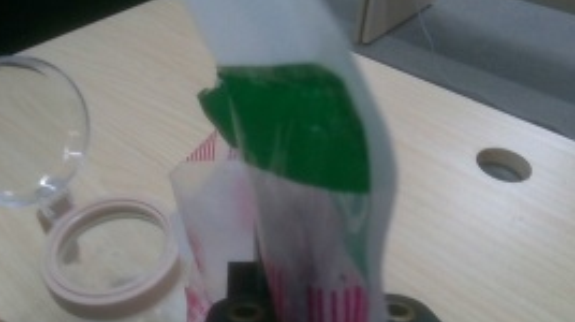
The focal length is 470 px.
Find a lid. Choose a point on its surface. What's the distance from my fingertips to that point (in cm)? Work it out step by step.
Where the fingertips would meet: pixel (284, 237), depth ≈ 11.2 cm
Lid: pixel (13, 127), depth ≈ 25.3 cm
Ahead = object depth - fingertip depth = 25.3 - 11.2 = 14.1 cm
Right of the fingertips ≈ -13.6 cm
Down from the fingertips ≈ -4.9 cm
Total distance = √(ahead² + right² + down²) = √(14.1² + (-13.6)² + (-4.9)²) = 20.2 cm
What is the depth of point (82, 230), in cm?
27.7
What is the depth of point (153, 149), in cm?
45.2
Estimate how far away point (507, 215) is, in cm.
38.8
